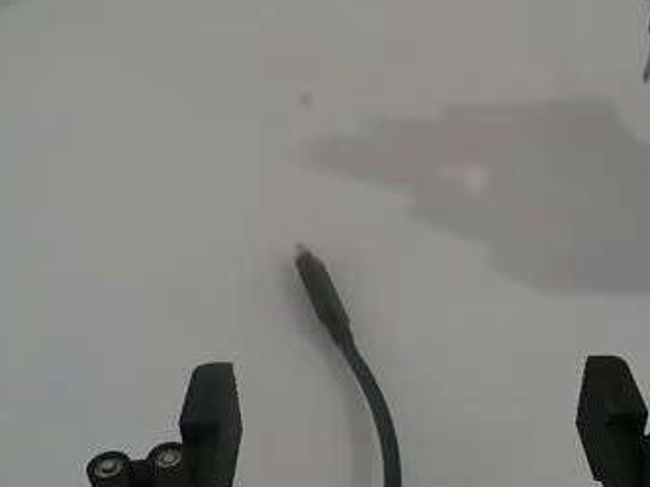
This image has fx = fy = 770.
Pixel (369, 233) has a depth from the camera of 10.8 inches.
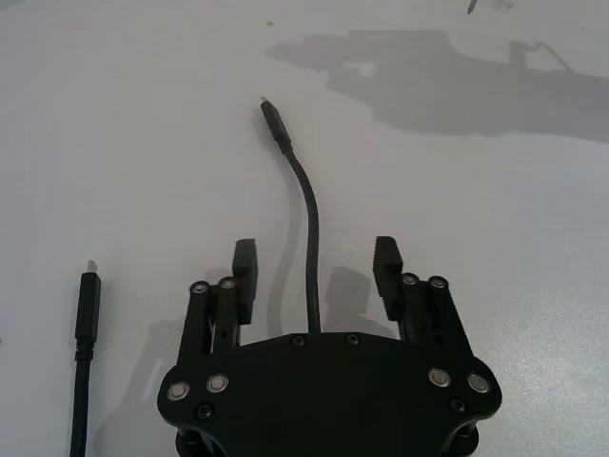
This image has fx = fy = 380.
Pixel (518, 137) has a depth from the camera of 9.0 inches.
